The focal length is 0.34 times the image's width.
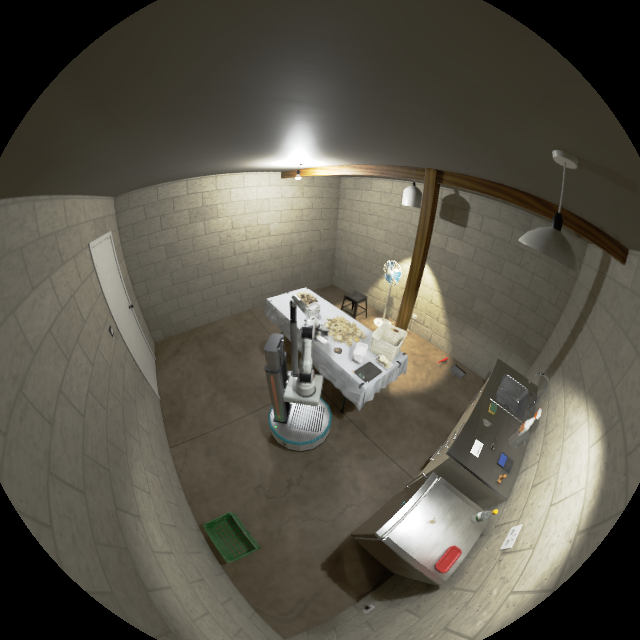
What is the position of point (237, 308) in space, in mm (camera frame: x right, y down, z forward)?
(-1541, -215, 3840)

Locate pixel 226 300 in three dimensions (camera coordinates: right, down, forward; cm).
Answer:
(-167.4, -34.9, 361.8)

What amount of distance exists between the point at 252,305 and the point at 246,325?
1.840 ft

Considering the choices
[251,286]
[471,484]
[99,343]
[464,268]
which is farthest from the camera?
[251,286]

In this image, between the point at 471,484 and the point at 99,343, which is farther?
the point at 99,343

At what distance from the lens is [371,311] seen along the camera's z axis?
4179mm

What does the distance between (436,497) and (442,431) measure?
1.433 m

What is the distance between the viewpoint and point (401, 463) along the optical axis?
1.759 m

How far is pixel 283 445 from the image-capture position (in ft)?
6.012

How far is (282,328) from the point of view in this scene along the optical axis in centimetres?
260.9

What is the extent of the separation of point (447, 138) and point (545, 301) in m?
2.587

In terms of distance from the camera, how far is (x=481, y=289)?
2.416 metres

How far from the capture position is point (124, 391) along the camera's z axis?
4.053ft

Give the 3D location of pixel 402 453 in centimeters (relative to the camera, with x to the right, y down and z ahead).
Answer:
(86.5, 139.9, 185.5)

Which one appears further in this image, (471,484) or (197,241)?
(197,241)

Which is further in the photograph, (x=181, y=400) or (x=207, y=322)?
(x=207, y=322)

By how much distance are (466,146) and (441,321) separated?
9.746 ft

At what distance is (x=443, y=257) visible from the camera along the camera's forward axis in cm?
276.1

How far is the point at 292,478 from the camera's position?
163.8 centimetres

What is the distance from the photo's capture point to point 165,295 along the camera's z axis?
2.835m

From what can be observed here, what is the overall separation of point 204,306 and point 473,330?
4.387 metres

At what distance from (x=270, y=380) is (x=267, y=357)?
0.227 m

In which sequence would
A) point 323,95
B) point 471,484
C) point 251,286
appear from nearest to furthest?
point 323,95, point 471,484, point 251,286
